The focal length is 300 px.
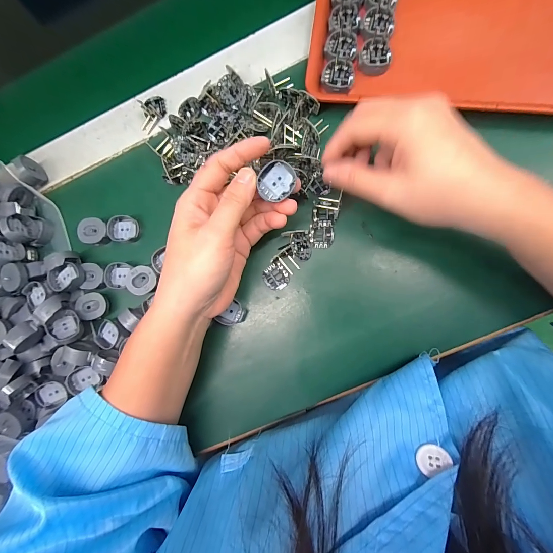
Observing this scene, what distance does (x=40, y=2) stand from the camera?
0.516 m

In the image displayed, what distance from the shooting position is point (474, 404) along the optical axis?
0.201 meters

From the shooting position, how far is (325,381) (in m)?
0.265

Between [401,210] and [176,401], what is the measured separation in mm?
218

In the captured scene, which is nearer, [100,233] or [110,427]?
[110,427]

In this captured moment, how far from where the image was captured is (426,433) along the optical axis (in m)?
0.194

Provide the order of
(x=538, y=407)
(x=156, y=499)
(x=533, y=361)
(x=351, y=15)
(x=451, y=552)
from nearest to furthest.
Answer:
(x=451, y=552) < (x=538, y=407) < (x=533, y=361) < (x=156, y=499) < (x=351, y=15)

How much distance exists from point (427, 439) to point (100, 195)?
0.359m

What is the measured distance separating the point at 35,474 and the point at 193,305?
16.1 cm

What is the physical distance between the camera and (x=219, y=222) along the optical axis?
190 millimetres

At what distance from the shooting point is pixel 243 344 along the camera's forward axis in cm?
27.2

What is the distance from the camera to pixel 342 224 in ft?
0.873

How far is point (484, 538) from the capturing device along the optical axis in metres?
0.150

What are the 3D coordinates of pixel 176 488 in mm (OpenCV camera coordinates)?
(-78, 165, 231)

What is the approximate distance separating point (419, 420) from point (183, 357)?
0.169 m

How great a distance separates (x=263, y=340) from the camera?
0.271 metres

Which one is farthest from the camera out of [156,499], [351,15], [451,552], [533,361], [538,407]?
[351,15]

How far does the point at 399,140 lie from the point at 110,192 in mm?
276

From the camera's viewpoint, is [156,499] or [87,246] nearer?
[156,499]

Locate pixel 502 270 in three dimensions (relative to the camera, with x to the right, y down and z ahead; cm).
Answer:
(19.9, -0.6, 26.0)

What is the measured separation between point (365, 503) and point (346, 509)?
0.013 m

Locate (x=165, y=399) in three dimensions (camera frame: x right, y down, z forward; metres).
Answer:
(-0.082, 0.091, 0.218)

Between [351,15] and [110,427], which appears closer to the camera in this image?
[110,427]
